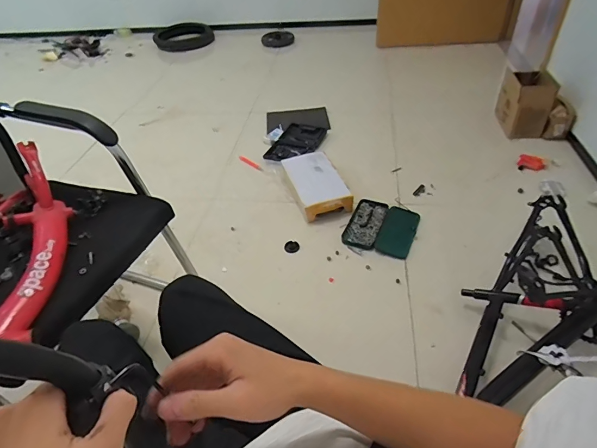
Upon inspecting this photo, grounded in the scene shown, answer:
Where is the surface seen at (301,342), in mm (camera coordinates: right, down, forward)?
(10, 384, 1262)

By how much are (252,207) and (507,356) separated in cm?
101.5

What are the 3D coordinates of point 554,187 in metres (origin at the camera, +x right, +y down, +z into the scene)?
(1.008, -0.143, 1.533)

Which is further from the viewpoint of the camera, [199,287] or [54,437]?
[199,287]

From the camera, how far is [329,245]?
4.602 ft

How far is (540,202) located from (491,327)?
471mm

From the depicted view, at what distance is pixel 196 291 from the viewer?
668 millimetres

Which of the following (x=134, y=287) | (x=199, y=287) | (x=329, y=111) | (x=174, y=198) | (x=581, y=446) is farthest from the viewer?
(x=329, y=111)

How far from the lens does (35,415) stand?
0.246 m

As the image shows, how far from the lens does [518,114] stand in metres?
1.776

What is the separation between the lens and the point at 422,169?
165.6 centimetres

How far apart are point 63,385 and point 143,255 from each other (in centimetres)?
120.5

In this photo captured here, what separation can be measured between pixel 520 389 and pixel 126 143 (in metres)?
2.144

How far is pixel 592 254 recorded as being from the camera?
5.206 ft

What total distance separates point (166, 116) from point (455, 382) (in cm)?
203.0

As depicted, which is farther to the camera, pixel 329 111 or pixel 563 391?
pixel 329 111

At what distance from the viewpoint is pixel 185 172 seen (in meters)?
1.974

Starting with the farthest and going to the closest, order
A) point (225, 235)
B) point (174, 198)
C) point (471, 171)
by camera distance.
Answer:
point (174, 198) → point (471, 171) → point (225, 235)

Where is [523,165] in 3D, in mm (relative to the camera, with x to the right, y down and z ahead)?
(937, -245, 1617)

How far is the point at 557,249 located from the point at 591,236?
40.3 cm

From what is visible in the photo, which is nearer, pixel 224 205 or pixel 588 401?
pixel 588 401

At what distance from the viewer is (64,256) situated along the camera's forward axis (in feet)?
2.603

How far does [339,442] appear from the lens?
398mm
